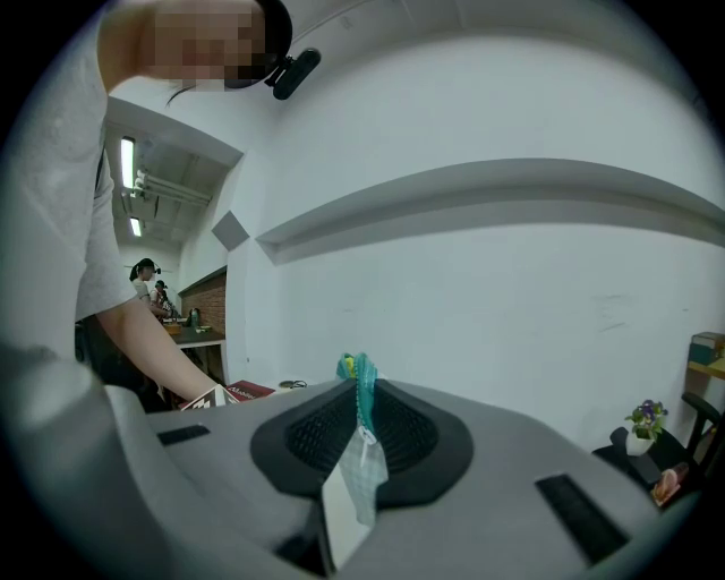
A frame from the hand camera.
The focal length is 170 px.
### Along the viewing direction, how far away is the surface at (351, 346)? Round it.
29 in

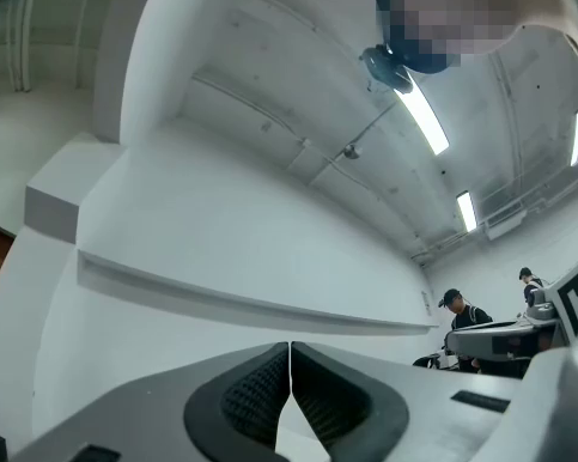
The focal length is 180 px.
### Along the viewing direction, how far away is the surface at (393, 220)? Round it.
119 in

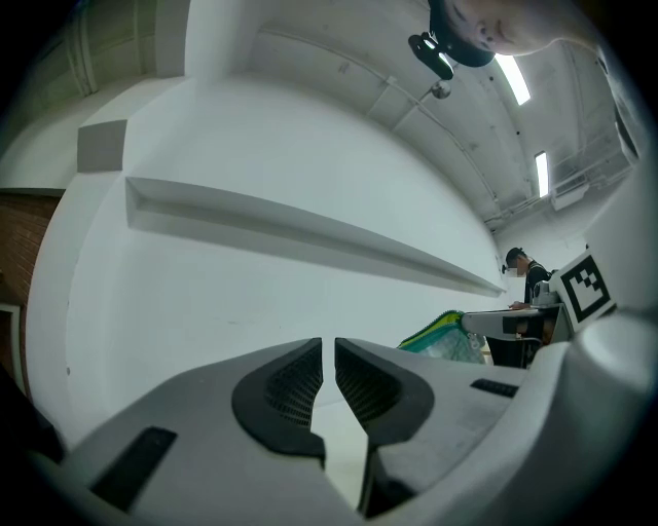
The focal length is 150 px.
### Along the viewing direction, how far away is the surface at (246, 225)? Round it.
25 in

